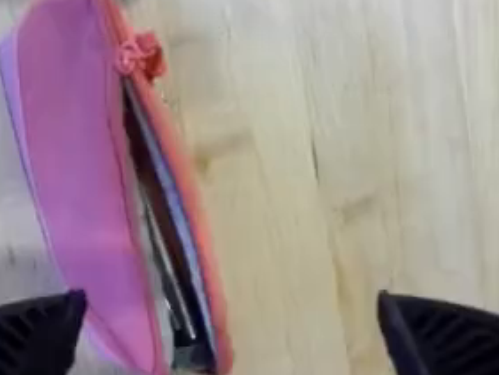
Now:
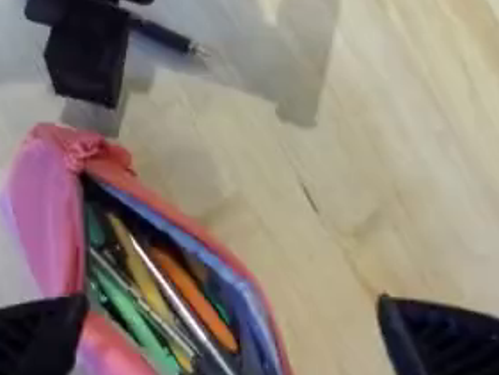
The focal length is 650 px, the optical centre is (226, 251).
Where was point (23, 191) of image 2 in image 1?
[35, 48]
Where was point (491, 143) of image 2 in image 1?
[494, 164]
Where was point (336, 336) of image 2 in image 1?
[293, 305]
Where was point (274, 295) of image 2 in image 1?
[248, 246]
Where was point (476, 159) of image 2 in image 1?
[477, 175]
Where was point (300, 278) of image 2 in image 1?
[279, 236]
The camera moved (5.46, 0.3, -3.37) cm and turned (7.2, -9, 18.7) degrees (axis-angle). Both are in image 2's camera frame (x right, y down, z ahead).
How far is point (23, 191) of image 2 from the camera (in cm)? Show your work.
In image 1: (35, 48)
Lens distortion: small
With the camera's turn undone = (35, 48) rotated by (-7.2, 9, -18.7) degrees = (105, 190)
Parallax in x = 105 - 23 = 82 px
Pixels from centre = 105 - 226 = -121 px
Depth = (focal length * move right - pixels from centre * move ahead) / parallax = (650 * 5.46 - (-121) * (-3.37)) / 82 = (3549 - 407.77) / 82 = 3141.23 / 82 = 38.3 cm
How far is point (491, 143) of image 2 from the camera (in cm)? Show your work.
In image 1: (494, 164)
Lens distortion: small
With the camera's turn undone = (494, 164) rotated by (-7.2, 9, -18.7) degrees = (582, 138)
Parallax in x = 582 - 491 = 91 px
Pixels from centre = 582 - 226 = 356 px
Depth = (focal length * move right - pixels from centre * move ahead) / parallax = (650 * 5.46 - 356 * (-3.37)) / 91 = (3549 - (-1199.72)) / 91 = 4748.72 / 91 = 52.2 cm
